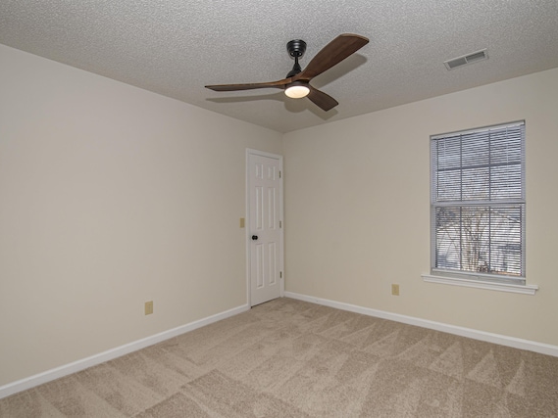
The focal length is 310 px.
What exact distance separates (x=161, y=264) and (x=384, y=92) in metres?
2.91

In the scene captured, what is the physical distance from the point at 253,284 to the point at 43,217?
2.51 metres

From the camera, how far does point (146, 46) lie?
2308mm

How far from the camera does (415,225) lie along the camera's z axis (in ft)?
11.4

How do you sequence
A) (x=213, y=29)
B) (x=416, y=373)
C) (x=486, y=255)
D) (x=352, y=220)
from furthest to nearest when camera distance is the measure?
1. (x=352, y=220)
2. (x=486, y=255)
3. (x=416, y=373)
4. (x=213, y=29)

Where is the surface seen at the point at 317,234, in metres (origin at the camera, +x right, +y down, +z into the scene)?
(0.55, 0.36, 4.40)

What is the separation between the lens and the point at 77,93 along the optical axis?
2.67 meters

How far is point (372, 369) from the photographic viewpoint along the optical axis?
254 centimetres

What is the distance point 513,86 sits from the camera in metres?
2.84

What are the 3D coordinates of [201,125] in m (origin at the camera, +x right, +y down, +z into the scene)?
(-0.90, -0.97, 3.65)

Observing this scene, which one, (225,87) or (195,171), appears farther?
(195,171)

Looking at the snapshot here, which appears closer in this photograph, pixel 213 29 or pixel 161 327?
pixel 213 29

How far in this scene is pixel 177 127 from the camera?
3.41 metres

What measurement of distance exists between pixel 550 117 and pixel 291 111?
2.49 metres

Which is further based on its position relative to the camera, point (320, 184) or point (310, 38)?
point (320, 184)

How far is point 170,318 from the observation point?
3.31 metres

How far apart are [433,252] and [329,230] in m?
1.36

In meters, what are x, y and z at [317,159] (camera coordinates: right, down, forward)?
(0.54, -0.71, 4.38)

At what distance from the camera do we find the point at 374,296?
3802 millimetres

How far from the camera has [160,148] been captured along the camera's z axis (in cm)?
325

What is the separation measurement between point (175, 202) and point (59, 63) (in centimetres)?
153

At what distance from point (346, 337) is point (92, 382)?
227 centimetres

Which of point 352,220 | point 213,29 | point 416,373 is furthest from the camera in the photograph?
point 352,220
